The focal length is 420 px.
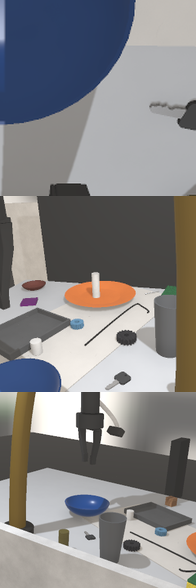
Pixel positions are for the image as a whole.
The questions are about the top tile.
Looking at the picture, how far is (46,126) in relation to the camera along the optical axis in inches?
12.72

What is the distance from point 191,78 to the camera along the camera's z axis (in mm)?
325

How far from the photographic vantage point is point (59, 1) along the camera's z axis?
0.853 ft

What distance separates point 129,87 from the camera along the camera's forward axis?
1.043ft
